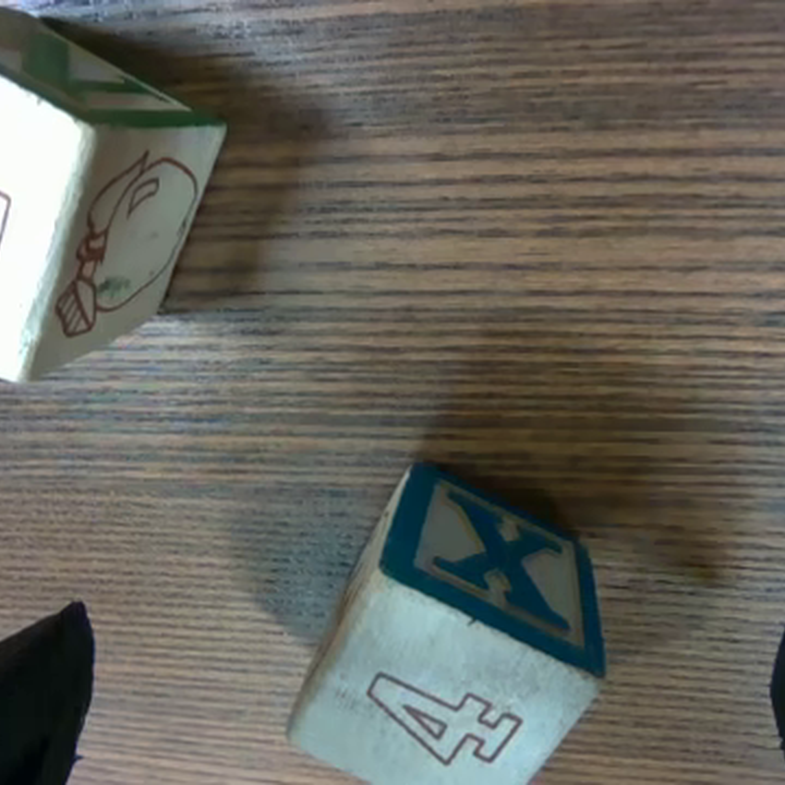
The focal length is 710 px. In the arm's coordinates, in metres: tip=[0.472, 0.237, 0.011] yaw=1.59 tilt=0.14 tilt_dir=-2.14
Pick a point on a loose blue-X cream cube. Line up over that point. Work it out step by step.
Loose blue-X cream cube: pixel (463, 635)
Spot straight below the gripper: (432, 650)
Offset right in the image: about 0.004 m
Offset up in the image: about 0.013 m
Image right, in the arm's axes = (cos(yaw), sin(yaw)) = (cos(1.59), sin(1.59)) = (-0.019, 1.000)
Image up, in the arm's axes = (-sin(yaw), cos(yaw)) = (-1.000, -0.019)
Move = offset right * image right + offset up * image up = 0.004 * (-0.019, 1.000) + 0.013 * (-1.000, -0.019) = (-0.013, 0.004) m
New position = tip + move = (0.472, 0.237) + (-0.013, 0.004) = (0.459, 0.241) m
Length of the move = sqrt((-0.013)^2 + 0.004^2) = 0.014 m
Lined up before moving (within 0.02 m)? 0.014 < 0.02, so yes
